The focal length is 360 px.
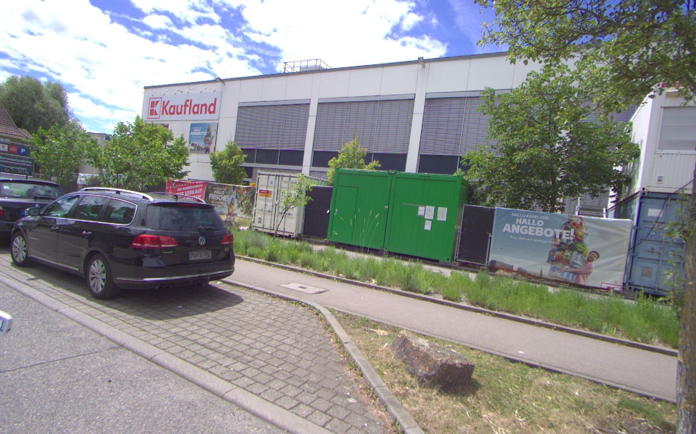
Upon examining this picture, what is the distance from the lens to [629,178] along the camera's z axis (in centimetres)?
1083

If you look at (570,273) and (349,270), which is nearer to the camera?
(349,270)

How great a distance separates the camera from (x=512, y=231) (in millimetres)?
11034

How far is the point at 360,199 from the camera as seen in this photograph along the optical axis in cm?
1362

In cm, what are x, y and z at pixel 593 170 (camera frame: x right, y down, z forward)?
(754, -136, 1103)

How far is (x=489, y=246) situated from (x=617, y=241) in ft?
10.8

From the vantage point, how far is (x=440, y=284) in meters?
7.07

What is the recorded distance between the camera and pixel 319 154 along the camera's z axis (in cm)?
2600

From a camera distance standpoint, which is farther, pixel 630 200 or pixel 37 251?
pixel 630 200

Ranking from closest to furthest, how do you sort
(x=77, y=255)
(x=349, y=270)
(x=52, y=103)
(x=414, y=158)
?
(x=77, y=255)
(x=349, y=270)
(x=414, y=158)
(x=52, y=103)

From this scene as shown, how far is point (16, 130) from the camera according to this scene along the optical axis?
4884cm

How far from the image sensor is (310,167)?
85.5 ft

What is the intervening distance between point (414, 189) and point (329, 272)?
5.76m

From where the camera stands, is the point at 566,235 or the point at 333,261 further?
the point at 566,235

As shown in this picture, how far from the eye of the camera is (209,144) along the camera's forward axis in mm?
31412

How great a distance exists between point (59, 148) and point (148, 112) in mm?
17979

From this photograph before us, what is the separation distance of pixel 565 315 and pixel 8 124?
66685 mm

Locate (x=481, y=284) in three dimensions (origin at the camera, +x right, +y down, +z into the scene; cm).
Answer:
(283, 137, 756)

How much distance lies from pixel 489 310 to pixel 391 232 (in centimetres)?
698

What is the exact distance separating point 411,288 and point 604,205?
15.5m

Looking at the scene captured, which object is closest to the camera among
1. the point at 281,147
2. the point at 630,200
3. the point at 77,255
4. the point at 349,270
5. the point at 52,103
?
the point at 77,255

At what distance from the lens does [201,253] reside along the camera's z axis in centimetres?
525

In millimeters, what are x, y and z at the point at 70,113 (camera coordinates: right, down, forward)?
(-50680, -18152, 66300)
